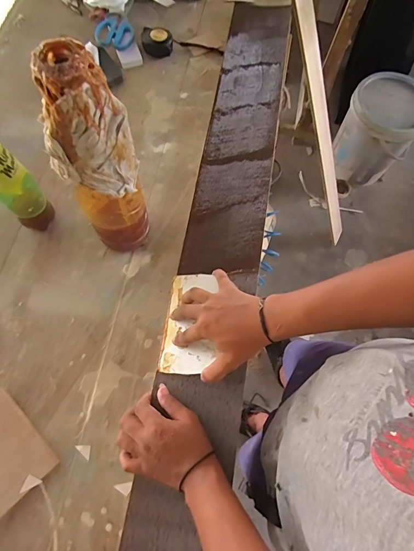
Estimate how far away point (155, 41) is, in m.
0.704
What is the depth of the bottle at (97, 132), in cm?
44.2
